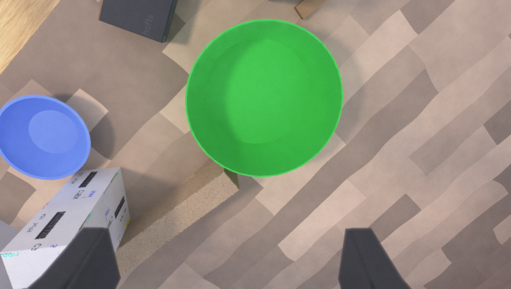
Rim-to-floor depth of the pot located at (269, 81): 6.1 cm
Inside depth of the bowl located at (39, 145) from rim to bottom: 2.6 cm
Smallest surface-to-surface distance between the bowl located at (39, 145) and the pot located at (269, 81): 11.7 cm
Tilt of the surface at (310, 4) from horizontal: 0°
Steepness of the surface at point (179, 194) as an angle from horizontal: 90°
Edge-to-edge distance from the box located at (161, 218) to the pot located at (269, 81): 0.9 cm
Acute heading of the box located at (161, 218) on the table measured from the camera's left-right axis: 36°
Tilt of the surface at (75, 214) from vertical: 0°
